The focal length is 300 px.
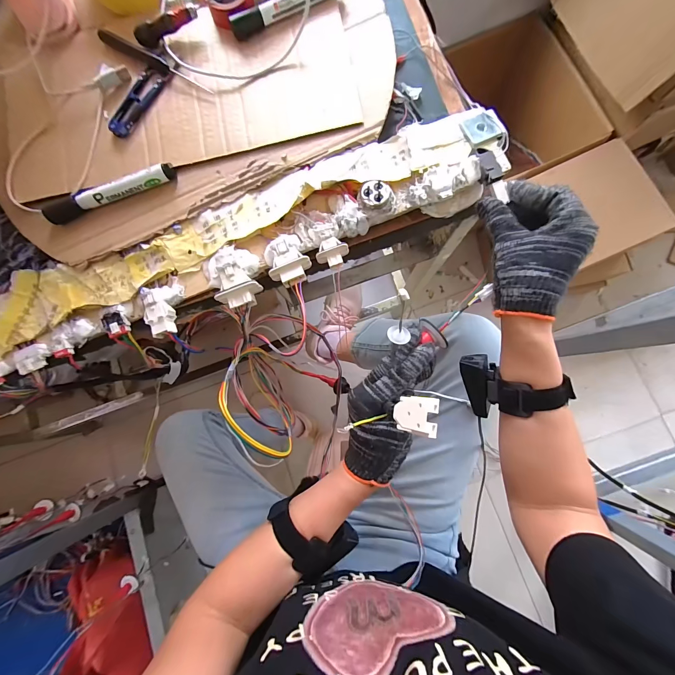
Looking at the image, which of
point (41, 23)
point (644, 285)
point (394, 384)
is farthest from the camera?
point (644, 285)

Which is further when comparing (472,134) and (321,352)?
(321,352)

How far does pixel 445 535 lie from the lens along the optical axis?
461mm

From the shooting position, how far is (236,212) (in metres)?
0.315

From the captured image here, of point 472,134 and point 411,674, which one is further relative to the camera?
point 472,134

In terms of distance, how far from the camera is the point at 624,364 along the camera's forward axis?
3.325ft

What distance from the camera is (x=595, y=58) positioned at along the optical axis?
0.724 meters

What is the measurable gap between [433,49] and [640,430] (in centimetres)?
129.2

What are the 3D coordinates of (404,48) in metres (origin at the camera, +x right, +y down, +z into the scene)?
(0.077, -0.333, 0.350)

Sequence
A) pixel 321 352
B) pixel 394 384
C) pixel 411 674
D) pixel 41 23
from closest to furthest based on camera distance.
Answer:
pixel 411 674, pixel 394 384, pixel 41 23, pixel 321 352

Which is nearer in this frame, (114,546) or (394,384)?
(394,384)

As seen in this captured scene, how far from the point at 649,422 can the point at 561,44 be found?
1.164m

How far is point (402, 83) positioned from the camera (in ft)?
1.120

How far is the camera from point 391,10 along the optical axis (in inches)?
13.90

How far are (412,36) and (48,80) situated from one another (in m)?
0.426

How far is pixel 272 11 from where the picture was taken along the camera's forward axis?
329 mm

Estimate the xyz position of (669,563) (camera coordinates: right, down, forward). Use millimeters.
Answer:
(605, 412, 553)

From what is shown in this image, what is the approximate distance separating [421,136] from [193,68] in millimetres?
266

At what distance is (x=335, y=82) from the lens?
327 millimetres

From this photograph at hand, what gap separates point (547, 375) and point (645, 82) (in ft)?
2.738

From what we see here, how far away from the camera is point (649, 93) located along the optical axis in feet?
2.152

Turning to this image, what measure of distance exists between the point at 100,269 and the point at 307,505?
12.80 inches

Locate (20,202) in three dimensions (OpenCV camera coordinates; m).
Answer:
(-0.345, -0.147, 0.330)
